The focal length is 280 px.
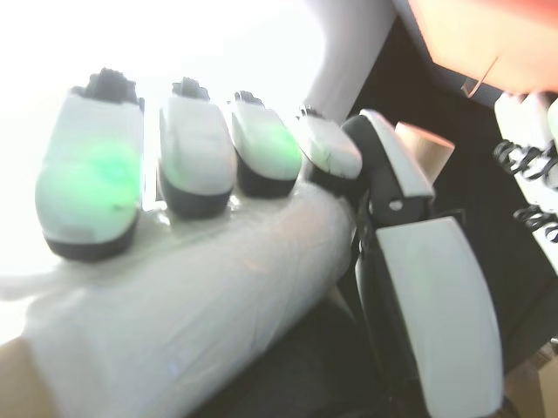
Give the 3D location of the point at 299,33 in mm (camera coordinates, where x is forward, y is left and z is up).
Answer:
(344, -24, 242)

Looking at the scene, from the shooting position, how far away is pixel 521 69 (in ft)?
0.466

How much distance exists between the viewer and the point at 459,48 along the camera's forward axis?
0.514 ft

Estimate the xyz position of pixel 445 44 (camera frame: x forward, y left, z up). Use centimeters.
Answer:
(16.1, -10.0, 10.9)

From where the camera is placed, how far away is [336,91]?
1.423 feet

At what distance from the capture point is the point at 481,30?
4.90 inches

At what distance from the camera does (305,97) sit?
412mm

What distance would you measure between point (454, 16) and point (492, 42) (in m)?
0.025

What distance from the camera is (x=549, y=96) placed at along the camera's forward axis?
0.154m

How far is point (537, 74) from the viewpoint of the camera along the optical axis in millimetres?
138

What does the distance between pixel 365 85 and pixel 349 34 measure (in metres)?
0.107

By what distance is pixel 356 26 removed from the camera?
374 millimetres

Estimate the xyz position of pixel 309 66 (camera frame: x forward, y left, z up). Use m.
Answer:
(0.383, -0.041, 0.221)

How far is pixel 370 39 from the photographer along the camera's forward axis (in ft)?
1.315
